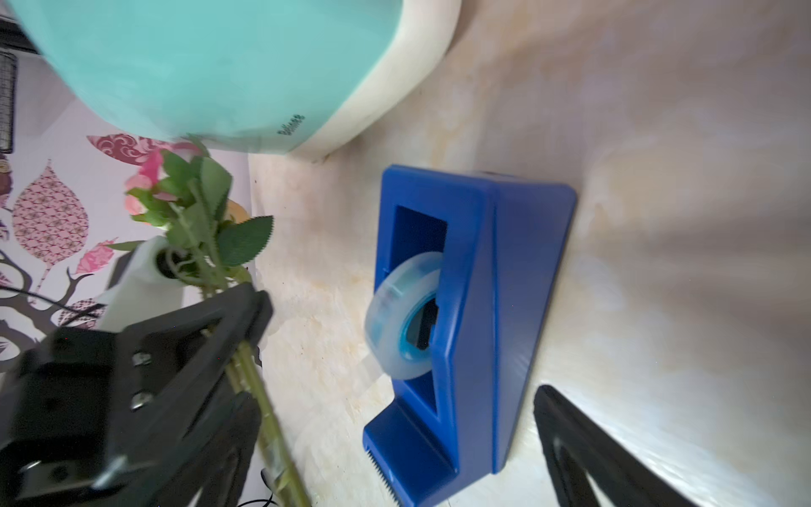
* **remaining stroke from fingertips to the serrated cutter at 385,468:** 1.3 centimetres
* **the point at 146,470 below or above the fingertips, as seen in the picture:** below
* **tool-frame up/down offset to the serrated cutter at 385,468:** 6.1 centimetres down
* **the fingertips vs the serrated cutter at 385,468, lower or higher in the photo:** higher
